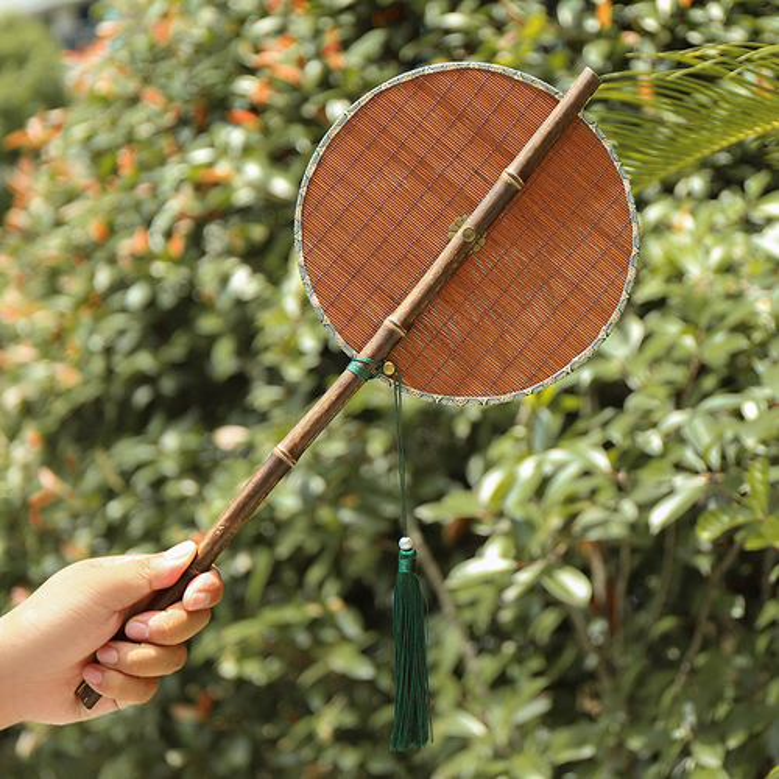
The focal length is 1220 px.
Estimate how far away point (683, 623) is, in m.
1.015
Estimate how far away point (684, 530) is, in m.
0.945
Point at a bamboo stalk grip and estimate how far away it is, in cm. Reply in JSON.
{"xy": [380, 345], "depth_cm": 68.6}
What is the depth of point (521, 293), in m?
0.702
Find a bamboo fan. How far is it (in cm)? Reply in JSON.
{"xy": [451, 268], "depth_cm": 68.8}
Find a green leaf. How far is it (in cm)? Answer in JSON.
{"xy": [676, 502], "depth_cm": 85.3}
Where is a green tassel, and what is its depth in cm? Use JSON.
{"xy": [410, 658], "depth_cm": 72.6}
